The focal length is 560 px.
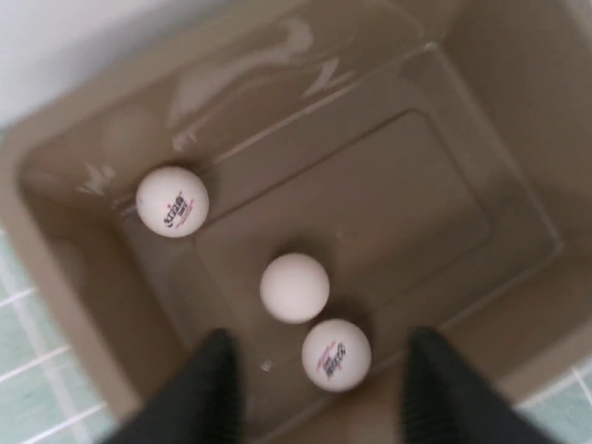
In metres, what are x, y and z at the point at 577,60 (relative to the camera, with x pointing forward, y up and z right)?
(0.294, 0.085, 0.149)

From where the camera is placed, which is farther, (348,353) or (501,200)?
(501,200)

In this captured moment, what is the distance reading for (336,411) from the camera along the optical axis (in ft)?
1.067

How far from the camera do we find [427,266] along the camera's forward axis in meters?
0.355

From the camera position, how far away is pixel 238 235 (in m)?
0.344

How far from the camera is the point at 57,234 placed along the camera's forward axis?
0.249 meters

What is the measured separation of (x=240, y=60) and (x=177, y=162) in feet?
0.273

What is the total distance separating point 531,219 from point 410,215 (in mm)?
83

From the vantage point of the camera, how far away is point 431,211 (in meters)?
0.362

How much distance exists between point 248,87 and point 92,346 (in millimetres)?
149

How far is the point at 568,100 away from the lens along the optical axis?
1.013ft

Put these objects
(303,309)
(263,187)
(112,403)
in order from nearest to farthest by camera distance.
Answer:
(112,403) < (303,309) < (263,187)

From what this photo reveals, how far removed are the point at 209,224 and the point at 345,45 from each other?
0.433ft

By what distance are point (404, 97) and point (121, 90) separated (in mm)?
198

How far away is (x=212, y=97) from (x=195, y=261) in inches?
4.14

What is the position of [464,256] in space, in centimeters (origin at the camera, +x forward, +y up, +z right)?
(35.8, -2.2, 10.9)

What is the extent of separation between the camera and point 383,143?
1.199 ft

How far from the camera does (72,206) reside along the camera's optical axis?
11.48 inches

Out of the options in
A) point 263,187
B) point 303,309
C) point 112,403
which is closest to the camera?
point 112,403

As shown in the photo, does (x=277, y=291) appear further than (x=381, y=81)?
No

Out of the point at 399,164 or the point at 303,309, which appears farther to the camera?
the point at 399,164

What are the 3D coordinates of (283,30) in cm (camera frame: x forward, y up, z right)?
(26.6, 9.1, -0.6)

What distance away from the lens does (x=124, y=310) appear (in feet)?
0.900
